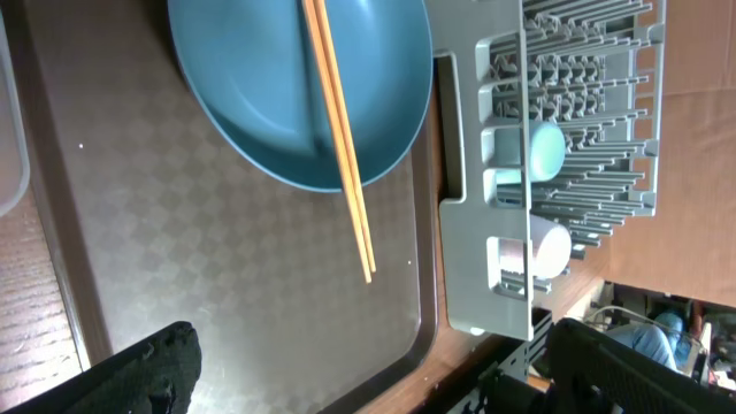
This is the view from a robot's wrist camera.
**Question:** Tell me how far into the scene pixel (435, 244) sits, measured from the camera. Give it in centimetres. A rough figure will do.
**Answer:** about 41 centimetres

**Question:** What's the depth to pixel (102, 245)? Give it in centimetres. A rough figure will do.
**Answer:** about 21 centimetres

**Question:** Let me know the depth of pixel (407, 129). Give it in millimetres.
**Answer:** about 302 millimetres

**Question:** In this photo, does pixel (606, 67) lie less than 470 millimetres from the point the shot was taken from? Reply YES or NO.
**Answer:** NO

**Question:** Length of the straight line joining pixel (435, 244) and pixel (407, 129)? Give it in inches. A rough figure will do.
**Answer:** about 6 inches

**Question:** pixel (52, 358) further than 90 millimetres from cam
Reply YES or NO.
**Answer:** YES

